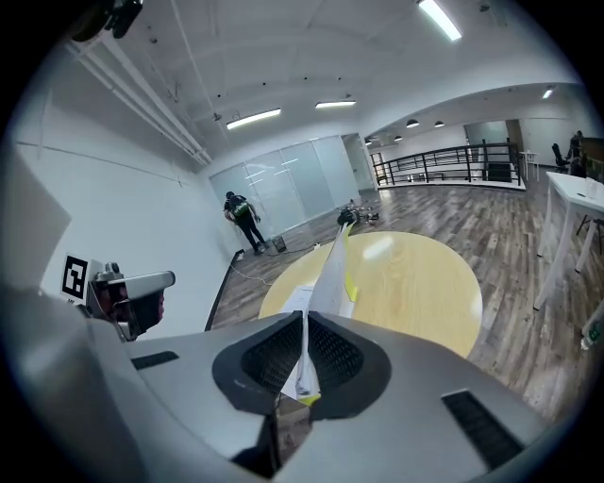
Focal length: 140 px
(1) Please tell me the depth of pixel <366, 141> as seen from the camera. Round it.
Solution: 4.5 meters
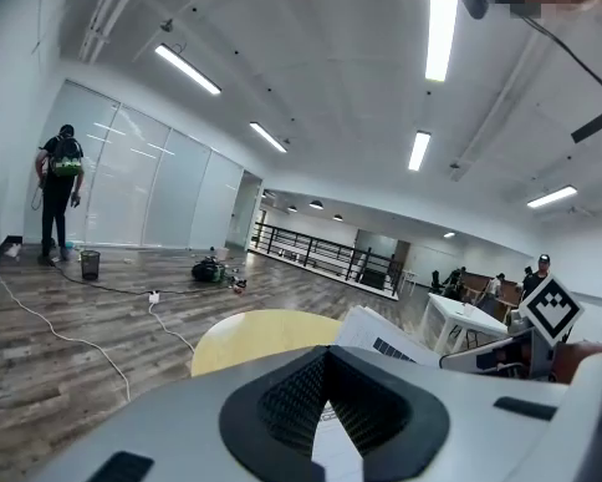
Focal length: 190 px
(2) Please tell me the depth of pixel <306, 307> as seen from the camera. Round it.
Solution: 2.6 meters
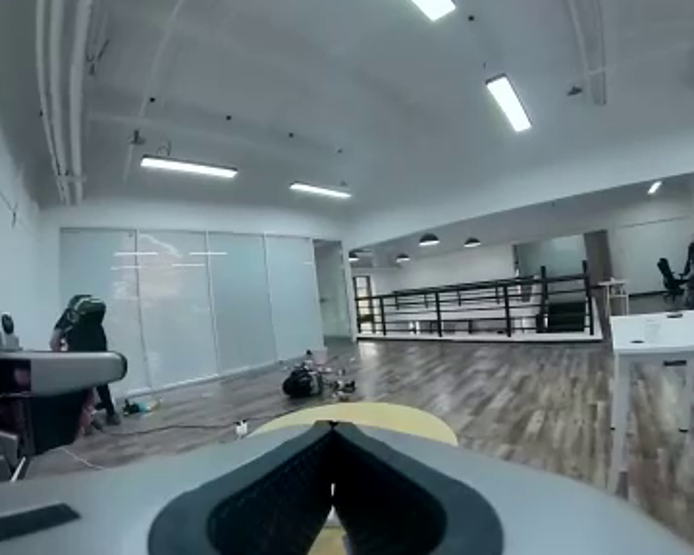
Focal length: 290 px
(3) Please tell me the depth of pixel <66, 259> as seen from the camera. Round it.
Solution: 2.9 meters
